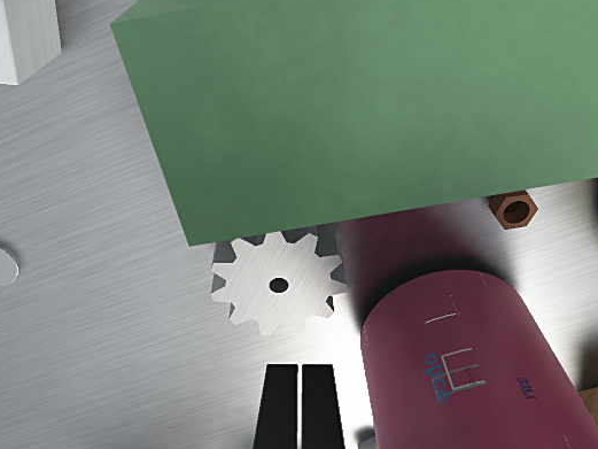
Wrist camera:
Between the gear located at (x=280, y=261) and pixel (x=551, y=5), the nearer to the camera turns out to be pixel (x=551, y=5).
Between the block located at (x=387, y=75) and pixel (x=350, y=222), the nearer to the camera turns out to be the block located at (x=387, y=75).
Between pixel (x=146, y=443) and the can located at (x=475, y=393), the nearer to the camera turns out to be the can located at (x=475, y=393).
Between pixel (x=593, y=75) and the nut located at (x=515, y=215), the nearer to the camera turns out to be pixel (x=593, y=75).
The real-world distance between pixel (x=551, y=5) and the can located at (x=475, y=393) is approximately 10.2 cm.
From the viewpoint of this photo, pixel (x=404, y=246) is 19.0 cm away.
